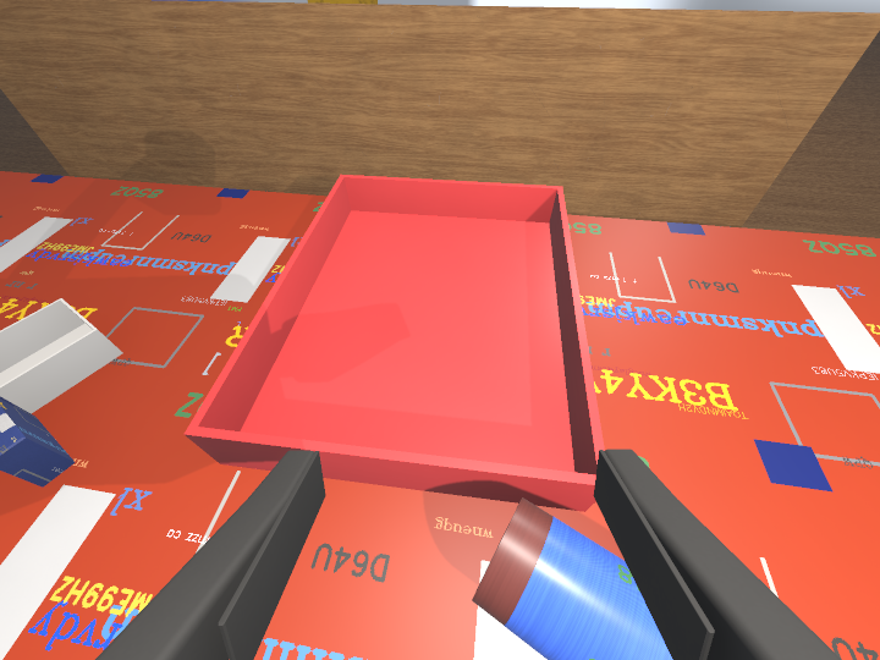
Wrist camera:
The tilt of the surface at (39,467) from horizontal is 90 deg.
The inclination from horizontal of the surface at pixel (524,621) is 57 deg.
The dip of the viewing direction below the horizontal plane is 50 deg.
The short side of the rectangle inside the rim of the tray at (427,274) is 7.8 inches.
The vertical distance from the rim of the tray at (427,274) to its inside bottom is 1.4 inches.
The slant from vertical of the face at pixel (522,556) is 82 deg.
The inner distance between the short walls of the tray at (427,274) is 10.1 inches.
